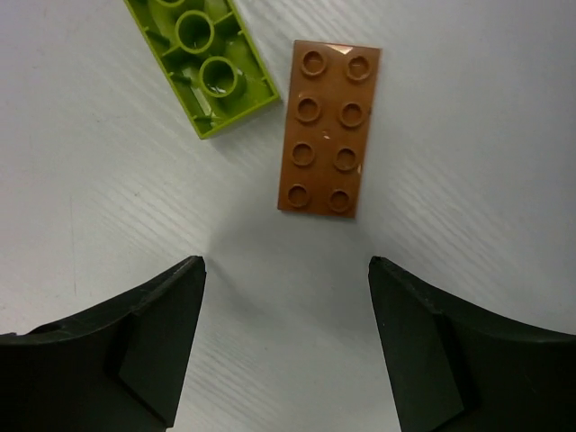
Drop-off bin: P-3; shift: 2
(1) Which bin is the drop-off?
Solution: The drop-off bin is P-3.
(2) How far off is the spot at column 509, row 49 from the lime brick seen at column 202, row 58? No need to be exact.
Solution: 114 mm
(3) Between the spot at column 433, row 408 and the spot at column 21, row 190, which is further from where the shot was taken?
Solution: the spot at column 21, row 190
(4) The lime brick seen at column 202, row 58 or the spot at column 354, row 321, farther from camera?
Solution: the spot at column 354, row 321
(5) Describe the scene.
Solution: Two toy building bricks lie on a pale grey surface. A brown one sits stud side up near the top centre, and a green one lies upside down to its left, cut off by the top edge. Two dark gripper fingers reach in from the bottom corners.
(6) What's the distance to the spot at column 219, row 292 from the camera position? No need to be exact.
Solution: 160 mm
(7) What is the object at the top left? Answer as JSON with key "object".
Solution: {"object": "green toy building brick, upside down"}
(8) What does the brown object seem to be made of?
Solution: It seems to be made of plastic.
